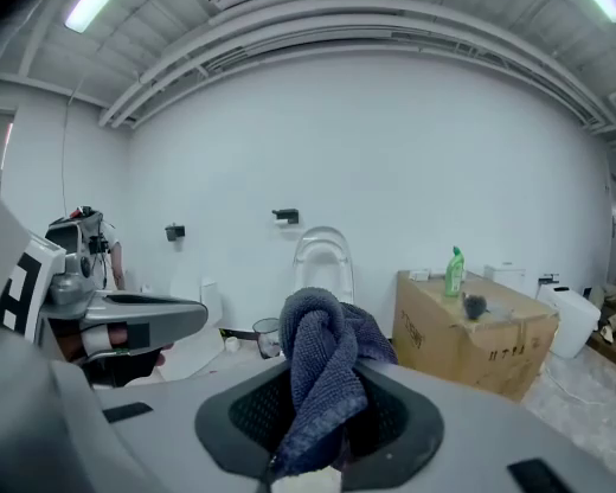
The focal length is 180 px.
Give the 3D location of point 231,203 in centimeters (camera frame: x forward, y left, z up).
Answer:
(143.5, 62.7, 36.1)

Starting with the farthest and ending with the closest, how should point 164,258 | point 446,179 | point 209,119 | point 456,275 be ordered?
point 164,258 > point 209,119 > point 446,179 > point 456,275

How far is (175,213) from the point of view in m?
1.576

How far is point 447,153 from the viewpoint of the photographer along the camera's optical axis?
1.068 m

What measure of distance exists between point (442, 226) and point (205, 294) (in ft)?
6.105

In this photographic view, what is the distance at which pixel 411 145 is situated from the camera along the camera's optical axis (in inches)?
44.10

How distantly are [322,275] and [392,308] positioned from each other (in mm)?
650

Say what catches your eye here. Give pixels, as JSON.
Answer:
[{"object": "cloth", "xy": [323, 341]}]

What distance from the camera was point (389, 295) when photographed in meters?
1.243

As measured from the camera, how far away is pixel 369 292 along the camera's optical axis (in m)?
1.270

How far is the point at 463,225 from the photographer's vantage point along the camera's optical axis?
108.7 cm

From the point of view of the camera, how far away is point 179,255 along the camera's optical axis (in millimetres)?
1612

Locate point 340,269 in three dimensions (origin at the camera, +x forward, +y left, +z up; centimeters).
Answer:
(104.8, -19.3, -13.6)

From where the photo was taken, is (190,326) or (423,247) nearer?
(190,326)

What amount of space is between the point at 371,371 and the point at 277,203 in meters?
1.363

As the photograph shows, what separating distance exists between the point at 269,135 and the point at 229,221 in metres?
0.752

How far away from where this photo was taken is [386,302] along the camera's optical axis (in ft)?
4.099

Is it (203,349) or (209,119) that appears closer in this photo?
(203,349)
